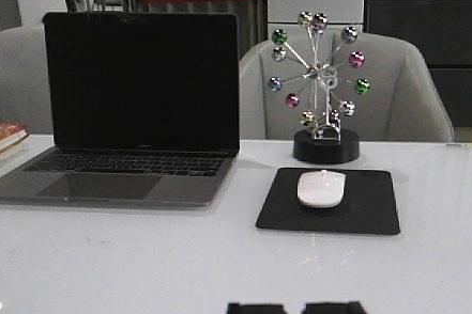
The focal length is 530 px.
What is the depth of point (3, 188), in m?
0.691
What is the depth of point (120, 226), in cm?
60.4
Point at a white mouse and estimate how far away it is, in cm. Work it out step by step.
Location: (321, 188)
Edge pixels: (298, 189), (343, 189)
Size in the image = 343 − 298 = 45 px
Physical size ≈ 5.5 cm
Depth = focal length × physical size / size in the image = 530 × 5.5 / 45 = 64.8 cm
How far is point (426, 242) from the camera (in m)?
0.558
